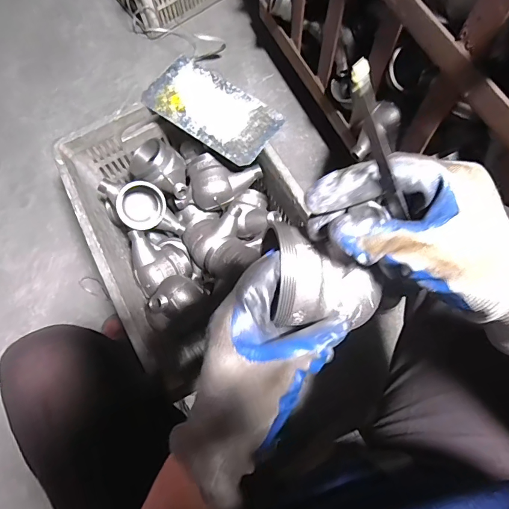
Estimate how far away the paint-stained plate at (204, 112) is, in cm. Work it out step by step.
Endpoints: (159, 76), (265, 145)
Real size ≈ 21.8 cm
Size in pixels = sqrt((265 - 159)^2 + (145 - 76)^2) = 126 px
Focal length ≈ 390 px
Depth = focal length * real size / size in pixels = 390 * 21.8 / 126 = 67.5 cm
